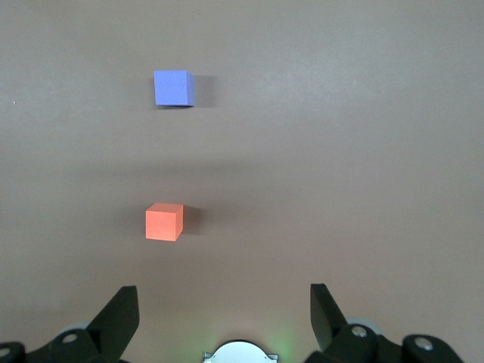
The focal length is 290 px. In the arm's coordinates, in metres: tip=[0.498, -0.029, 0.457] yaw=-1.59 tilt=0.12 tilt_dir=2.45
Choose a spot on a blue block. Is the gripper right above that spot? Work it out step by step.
Blue block: at (174, 85)
Spot straight below the gripper: (252, 165)
Offset right in the image ≈ -0.137 m
Offset up in the image ≈ 0.155 m
Image right, in the arm's axes = (cos(yaw), sin(yaw)) = (cos(-1.59), sin(-1.59)) = (-0.019, -1.000)
Image up, in the arm's axes = (-sin(yaw), cos(yaw)) = (1.000, -0.019)
Move = offset right × image right + offset up × image up = -0.137 × (-0.019, -1.000) + 0.155 × (1.000, -0.019) = (0.158, 0.134) m
New position = tip + move = (0.498, -0.029) + (0.158, 0.134) = (0.656, 0.105) m
Distance to move = √(0.158² + 0.134²) = 0.207 m
Lined up (within 0.02 m)? 0.207 ≥ 0.02, so no
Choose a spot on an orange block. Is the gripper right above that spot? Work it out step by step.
Orange block: at (163, 217)
Spot straight below the gripper: (252, 165)
Offset right in the image ≈ -0.175 m
Offset up in the image ≈ -0.095 m
Image right, in the arm's axes = (cos(yaw), sin(yaw)) = (cos(-1.59), sin(-1.59)) = (-0.019, -1.000)
Image up, in the arm's axes = (-sin(yaw), cos(yaw)) = (1.000, -0.019)
Move = offset right × image right + offset up × image up = -0.175 × (-0.019, -1.000) + (-0.095) × (1.000, -0.019) = (-0.092, 0.177) m
New position = tip + move = (0.498, -0.029) + (-0.092, 0.177) = (0.406, 0.148) m
Distance to move = √((-0.092)² + 0.177²) = 0.199 m
Lined up (within 0.02 m)? 0.199 ≥ 0.02, so no
